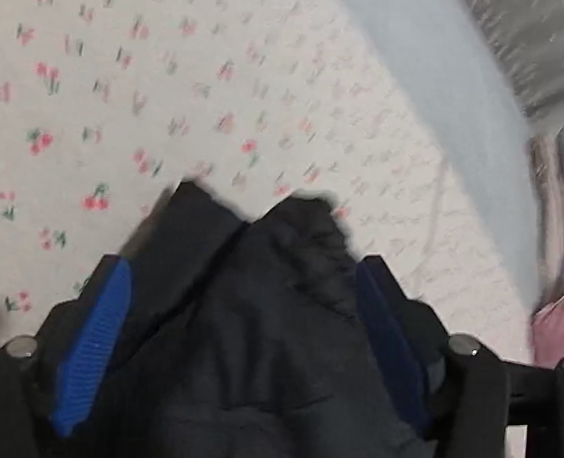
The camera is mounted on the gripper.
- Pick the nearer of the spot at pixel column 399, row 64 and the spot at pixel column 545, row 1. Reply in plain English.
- Depth-wise, of the spot at pixel column 399, row 64 and the spot at pixel column 545, row 1, the nearer is the spot at pixel column 399, row 64.
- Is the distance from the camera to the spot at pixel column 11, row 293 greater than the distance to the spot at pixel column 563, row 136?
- no
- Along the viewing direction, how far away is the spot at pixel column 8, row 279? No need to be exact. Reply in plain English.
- Seen from the camera, the spot at pixel column 8, row 279 lies at a depth of 15 cm.
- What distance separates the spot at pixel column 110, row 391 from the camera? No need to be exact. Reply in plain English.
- Along the camera's viewing axis, the spot at pixel column 110, row 391 is 18 cm out.
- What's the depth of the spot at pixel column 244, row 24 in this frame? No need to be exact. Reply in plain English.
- The depth of the spot at pixel column 244, row 24 is 30 cm.
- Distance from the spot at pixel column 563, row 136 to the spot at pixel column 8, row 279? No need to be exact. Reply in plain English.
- A straight line from the spot at pixel column 8, row 279 to the spot at pixel column 563, row 136 would be 163 cm long.
